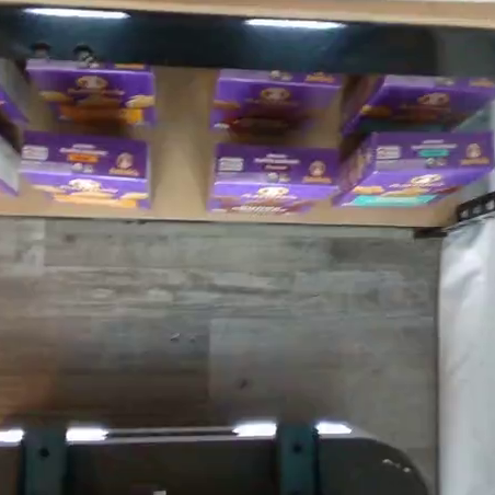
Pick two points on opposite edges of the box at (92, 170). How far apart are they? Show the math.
Actual size ≈ 13.9 cm
Opposite edges: (22, 164), (148, 175)
Size in pixels = √((148 − 22)² + (175 − 164)²) = 126 px
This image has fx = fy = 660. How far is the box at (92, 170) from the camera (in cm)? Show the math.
Distance = focal length × actual size ÷ size in pixels = 660 × 13.9 ÷ 126 = 72.8 cm
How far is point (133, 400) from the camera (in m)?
0.985
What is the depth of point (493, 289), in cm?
95.8
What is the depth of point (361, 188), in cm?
83.5
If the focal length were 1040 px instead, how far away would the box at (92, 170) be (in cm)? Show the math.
Distance = focal length × actual size ÷ size in pixels = 1040 × 13.9 ÷ 126 = 114.7 cm
